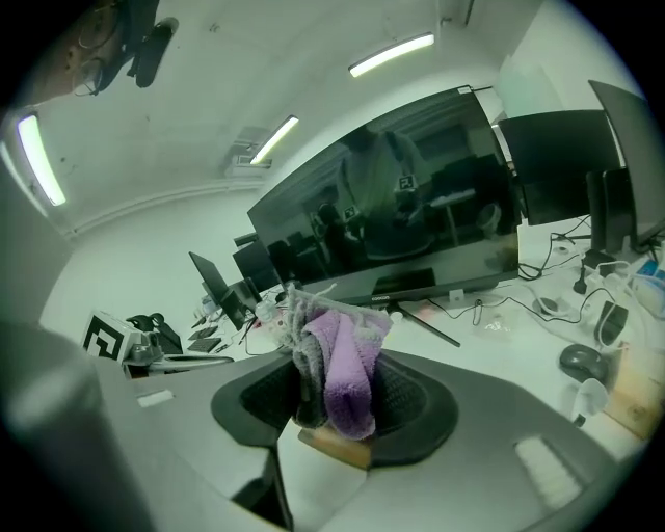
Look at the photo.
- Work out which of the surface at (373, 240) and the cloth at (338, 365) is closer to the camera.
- The cloth at (338, 365)
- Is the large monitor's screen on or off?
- The large monitor's screen looks dark and switched off.
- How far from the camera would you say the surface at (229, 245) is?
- About 292.5 cm
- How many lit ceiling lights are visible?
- Three.
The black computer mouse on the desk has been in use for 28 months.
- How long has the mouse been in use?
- 28 months.
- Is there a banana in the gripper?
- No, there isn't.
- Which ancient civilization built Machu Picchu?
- Machu Picchu was built by the Inca in the 15th century.
